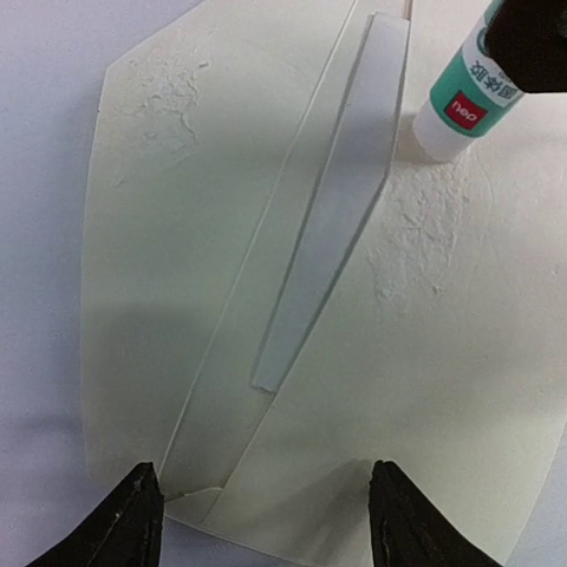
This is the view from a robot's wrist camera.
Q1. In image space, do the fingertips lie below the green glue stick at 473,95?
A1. Yes.

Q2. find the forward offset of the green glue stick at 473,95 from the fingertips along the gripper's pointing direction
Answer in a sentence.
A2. That'd be 26 mm.

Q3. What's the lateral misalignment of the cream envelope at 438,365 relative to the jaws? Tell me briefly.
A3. Around 45 mm to the right.

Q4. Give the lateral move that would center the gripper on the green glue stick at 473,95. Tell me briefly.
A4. Maybe 47 mm to the right.

